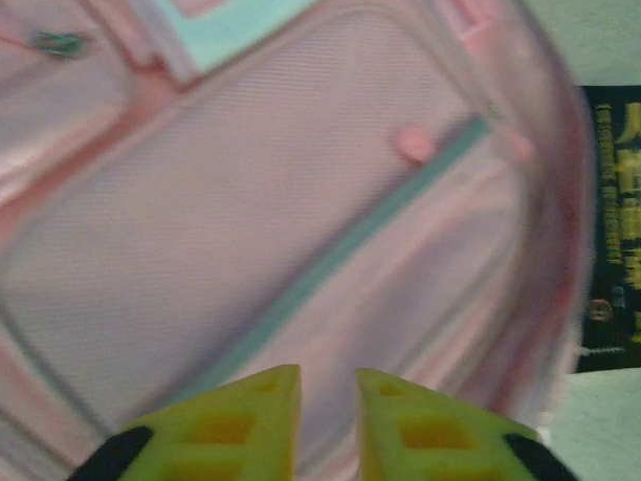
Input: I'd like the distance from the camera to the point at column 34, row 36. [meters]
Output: approx. 0.157 meters
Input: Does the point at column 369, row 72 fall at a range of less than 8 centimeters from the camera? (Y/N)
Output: N
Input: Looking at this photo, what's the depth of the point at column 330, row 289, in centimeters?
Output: approx. 17.7 centimeters
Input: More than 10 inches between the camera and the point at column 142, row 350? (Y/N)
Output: N
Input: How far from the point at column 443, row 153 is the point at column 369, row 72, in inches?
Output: approx. 2.1 inches
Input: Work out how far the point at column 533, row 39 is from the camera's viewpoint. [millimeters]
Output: approx. 234 millimeters
